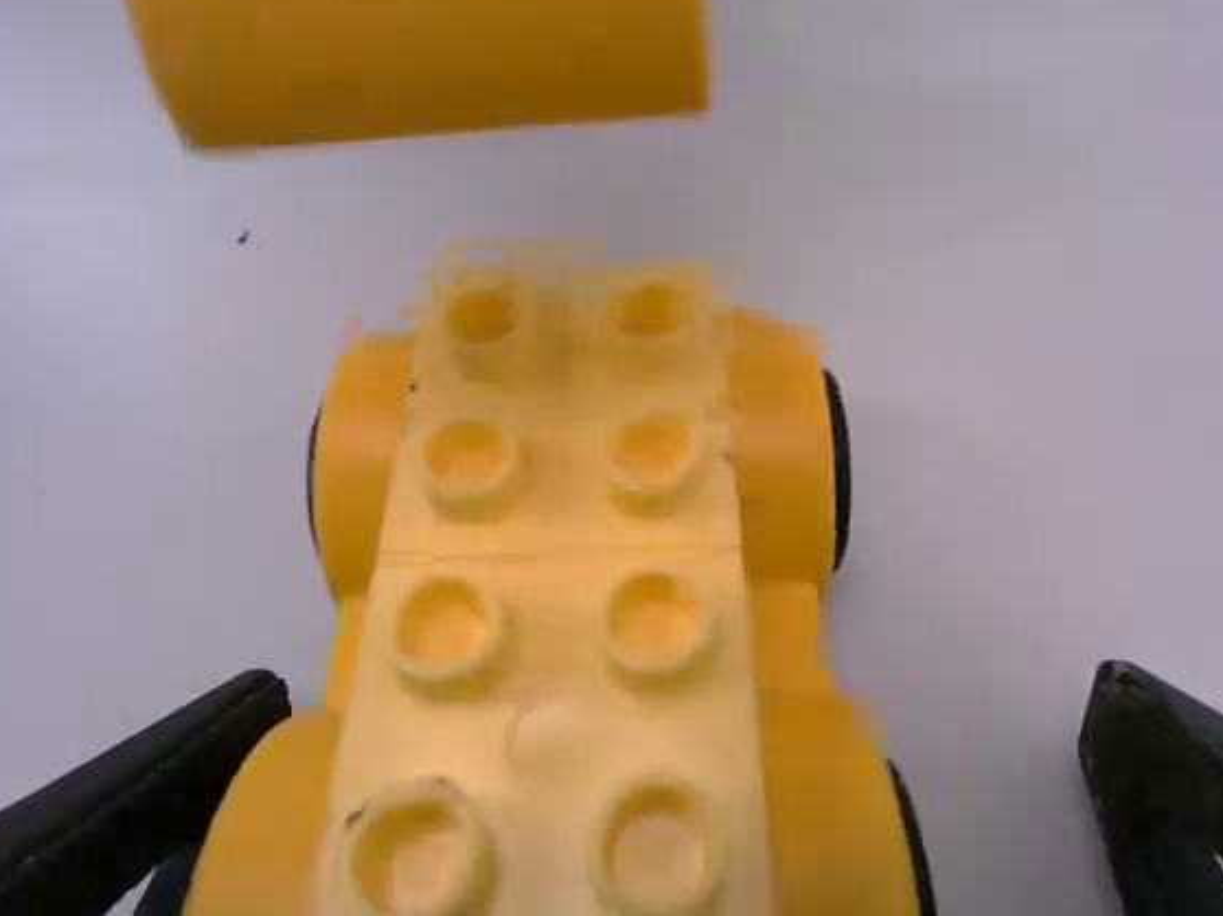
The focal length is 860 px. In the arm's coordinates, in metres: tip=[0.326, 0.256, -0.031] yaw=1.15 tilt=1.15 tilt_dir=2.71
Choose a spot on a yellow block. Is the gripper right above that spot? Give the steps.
Yellow block: pixel (314, 1)
Where the gripper would land: (686, 715)
Offset right in the image ~ -0.021 m
Offset up in the image ~ 0.013 m
Image right, in the arm's axes = (cos(yaw), sin(yaw)) = (cos(1.15), sin(1.15)) = (0.408, 0.913)
Image up, in the arm's axes = (-sin(yaw), cos(yaw)) = (-0.913, 0.408)
Move = offset right * image right + offset up * image up = -0.021 * (0.408, 0.913) + 0.013 * (-0.913, 0.408) = (-0.020, -0.014) m
Target = tip + move = (0.326, 0.256) + (-0.020, -0.014) = (0.306, 0.242) m
Distance to move = sqrt((-0.020)**2 + (-0.014)**2) = 0.024 m
Lined up (within 0.02 m)? 0.024 >= 0.02, so no
